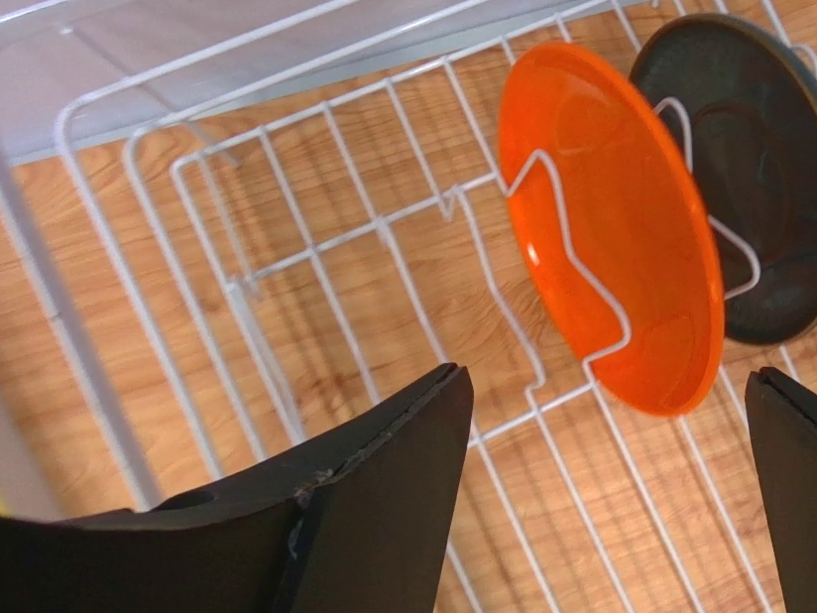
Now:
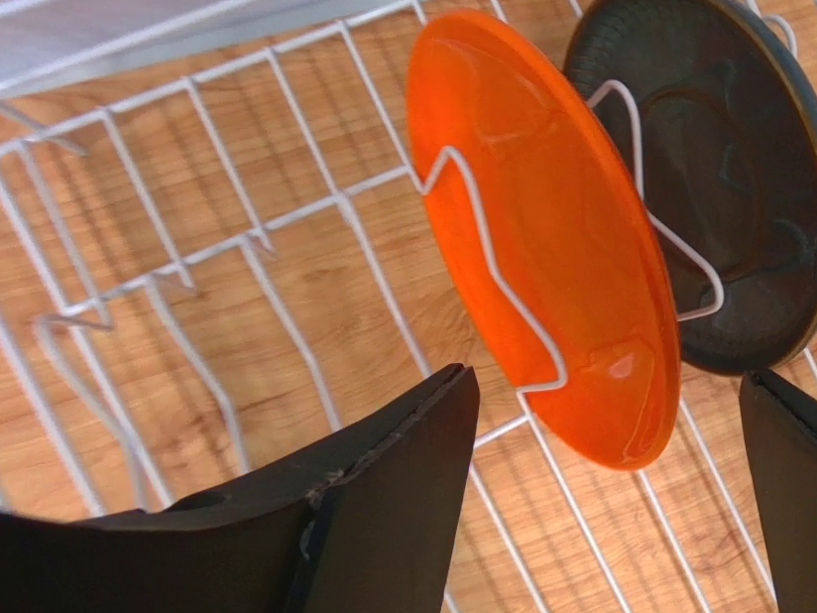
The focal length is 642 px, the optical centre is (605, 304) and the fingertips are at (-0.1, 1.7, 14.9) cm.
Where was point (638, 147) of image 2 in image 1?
[689, 151]
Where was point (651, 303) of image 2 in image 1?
[700, 279]
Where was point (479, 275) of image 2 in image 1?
[555, 261]
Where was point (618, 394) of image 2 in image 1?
[671, 360]
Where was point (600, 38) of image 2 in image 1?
[657, 66]
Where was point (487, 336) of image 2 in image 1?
[557, 317]
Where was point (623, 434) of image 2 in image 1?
[675, 398]
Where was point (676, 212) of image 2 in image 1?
[719, 209]
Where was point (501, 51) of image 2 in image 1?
[582, 73]
